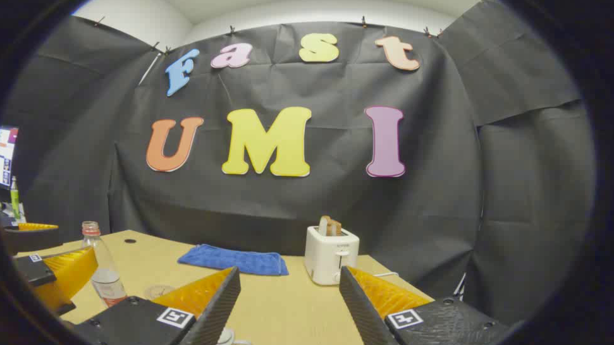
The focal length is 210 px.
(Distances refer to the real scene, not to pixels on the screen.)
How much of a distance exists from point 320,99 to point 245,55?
538 mm

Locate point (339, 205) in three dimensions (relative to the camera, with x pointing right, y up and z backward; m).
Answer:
(0.121, -0.134, -0.718)

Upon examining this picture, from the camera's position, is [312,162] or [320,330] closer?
[320,330]

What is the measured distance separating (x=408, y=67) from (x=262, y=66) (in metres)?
0.700

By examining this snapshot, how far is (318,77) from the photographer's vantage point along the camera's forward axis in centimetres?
80.0

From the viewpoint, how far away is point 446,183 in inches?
25.31

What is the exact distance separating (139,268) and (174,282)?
146 millimetres

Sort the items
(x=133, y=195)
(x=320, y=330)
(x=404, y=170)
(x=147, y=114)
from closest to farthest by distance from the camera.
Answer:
(x=320, y=330)
(x=404, y=170)
(x=133, y=195)
(x=147, y=114)

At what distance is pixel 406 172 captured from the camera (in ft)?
2.243

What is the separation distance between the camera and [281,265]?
611 mm

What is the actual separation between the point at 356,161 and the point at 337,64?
52.8 centimetres

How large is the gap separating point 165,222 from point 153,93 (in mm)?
884

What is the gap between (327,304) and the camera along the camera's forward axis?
0.384 m

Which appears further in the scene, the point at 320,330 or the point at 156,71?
the point at 156,71

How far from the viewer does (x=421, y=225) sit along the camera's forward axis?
2.173 ft

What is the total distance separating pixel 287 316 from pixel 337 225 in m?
0.336

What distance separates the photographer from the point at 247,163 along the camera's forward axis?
30.12 inches

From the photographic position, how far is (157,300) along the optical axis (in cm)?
6.6

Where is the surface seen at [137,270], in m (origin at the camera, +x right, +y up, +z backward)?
(-0.492, -0.320, -0.358)

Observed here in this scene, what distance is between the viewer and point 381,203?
704mm

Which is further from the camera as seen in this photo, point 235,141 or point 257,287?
point 235,141

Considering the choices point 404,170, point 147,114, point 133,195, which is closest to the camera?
point 404,170

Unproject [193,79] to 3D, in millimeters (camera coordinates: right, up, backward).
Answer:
(-618, 599, -872)
